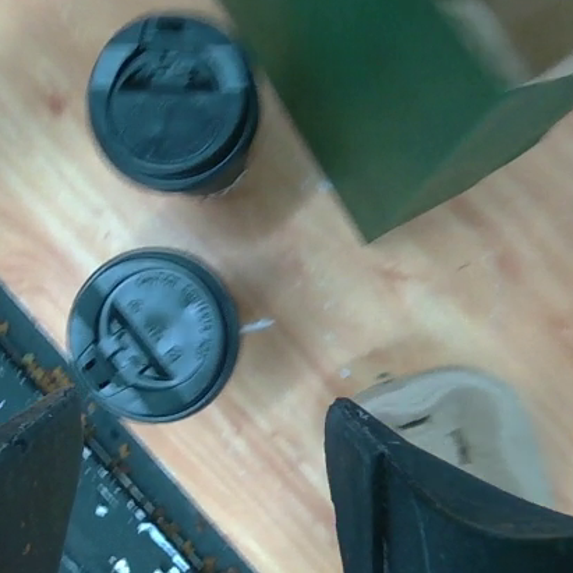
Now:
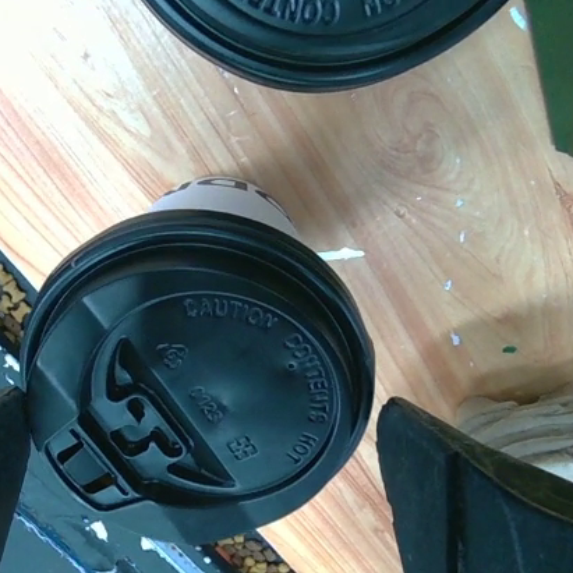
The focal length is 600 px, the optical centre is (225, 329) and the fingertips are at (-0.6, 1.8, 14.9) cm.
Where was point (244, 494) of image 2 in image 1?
[177, 383]
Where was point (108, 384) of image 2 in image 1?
[107, 330]
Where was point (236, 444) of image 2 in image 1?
[172, 351]
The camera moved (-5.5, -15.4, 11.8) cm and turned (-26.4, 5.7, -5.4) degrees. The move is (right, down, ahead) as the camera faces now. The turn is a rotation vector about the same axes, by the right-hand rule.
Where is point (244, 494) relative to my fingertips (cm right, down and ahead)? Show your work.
Match in image 1: (177, 383)
Lens distortion: small
With the camera's turn undone = (177, 383) rotated by (26.4, -5.7, 5.4) degrees = (118, 86)
Parallax in y = 86 − 494 = -408 px
Pixels from centre = 86 − 329 = -243 px
Depth = (focal length × move down − pixels from centre × move ahead) / parallax = (600 × (-15.4) − (-243) × 11.8) / (-408) = (-9240 − (-2867.4)) / (-408) = -6372.6 / (-408) = 15.6 cm
Right of the camera = (x − centre x) × depth / focal length = (244 − 225) × 15.6 / 600 = 0.5 cm
Down from the camera = (y − centre y) × depth / focal length = (494 − 329) × 15.6 / 600 = 4.3 cm
Offset = (right, down, depth) − fingertips = (0.5, 4.3, 15.6) − (-0.6, 1.8, 14.9) = (1.1, 2.5, 0.7) cm
Between the fingers? no
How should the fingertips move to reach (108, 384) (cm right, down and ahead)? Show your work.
Match in image 1: (107, 330)
Lens distortion: small
With the camera's turn undone = (107, 330) rotated by (26.4, -5.7, 5.4) degrees = (39, 11)
Parallax in y = 11 − 384 = -373 px
Pixels from centre = 11 − 329 = -318 px
Depth = (focal length × move down − pixels from centre × move ahead) / parallax = (600 × (-15.4) − (-318) × 11.8) / (-373) = (-9240 − (-3752.4)) / (-373) = -5487.6 / (-373) = 14.7 cm
Right of the camera = (x − centre x) × depth / focal length = (108 − 225) × 14.7 / 600 = -2.9 cm
Down from the camera = (y − centre y) × depth / focal length = (384 − 329) × 14.7 / 600 = 1.3 cm
Offset = (right, down, depth) − fingertips = (-2.9, 1.3, 14.7) − (-0.6, 1.8, 14.9) = (-2.3, -0.5, -0.2) cm
Between the fingers? maybe
